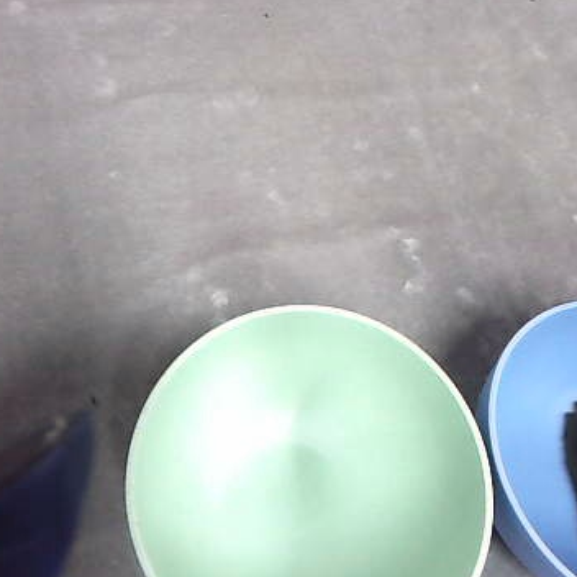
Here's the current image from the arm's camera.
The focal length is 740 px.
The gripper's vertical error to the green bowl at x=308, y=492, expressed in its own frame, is 0.15 metres down.
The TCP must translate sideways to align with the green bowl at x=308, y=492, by 0.01 metres to the left.
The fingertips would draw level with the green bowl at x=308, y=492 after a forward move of 0.19 metres.
